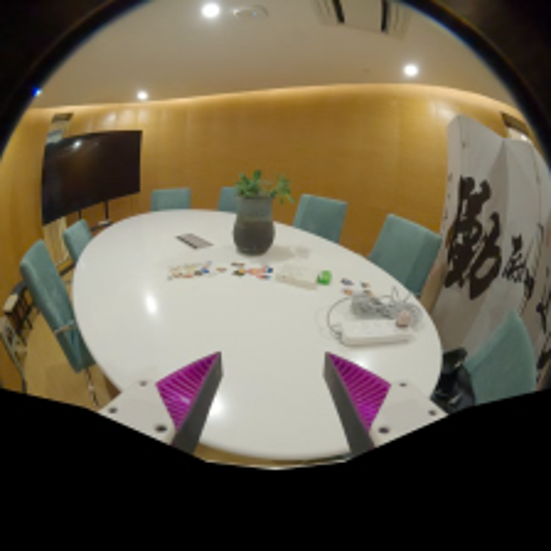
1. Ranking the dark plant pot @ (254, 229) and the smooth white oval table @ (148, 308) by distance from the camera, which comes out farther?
dark plant pot
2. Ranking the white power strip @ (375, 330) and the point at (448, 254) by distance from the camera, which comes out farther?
point at (448, 254)
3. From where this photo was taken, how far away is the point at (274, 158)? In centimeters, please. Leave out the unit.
317.7
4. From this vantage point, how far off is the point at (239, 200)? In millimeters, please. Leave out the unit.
933
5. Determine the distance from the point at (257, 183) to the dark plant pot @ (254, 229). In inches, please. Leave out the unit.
8.8
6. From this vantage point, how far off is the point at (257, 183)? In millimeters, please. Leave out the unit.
929
